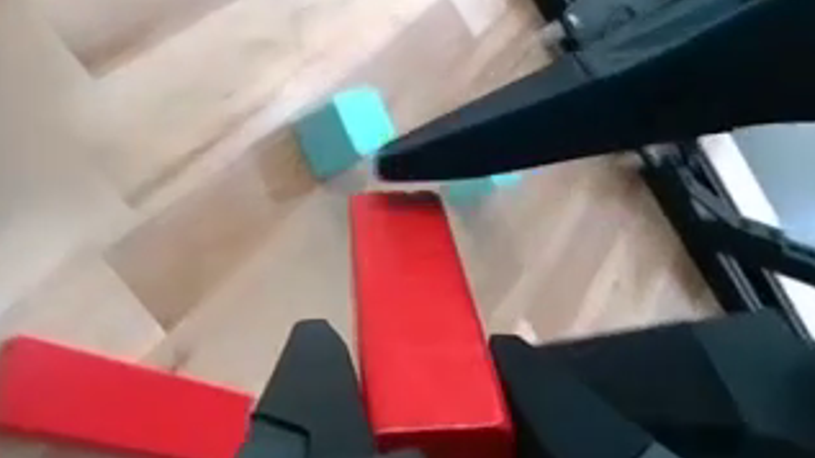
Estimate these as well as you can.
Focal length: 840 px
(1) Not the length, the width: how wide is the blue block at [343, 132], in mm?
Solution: About 42 mm across.
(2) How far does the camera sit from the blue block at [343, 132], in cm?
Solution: That's 36 cm.
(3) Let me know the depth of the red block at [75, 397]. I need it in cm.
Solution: The camera is 26 cm from the red block at [75, 397].
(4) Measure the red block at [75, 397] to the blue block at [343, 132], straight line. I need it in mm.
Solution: They're about 159 mm apart.
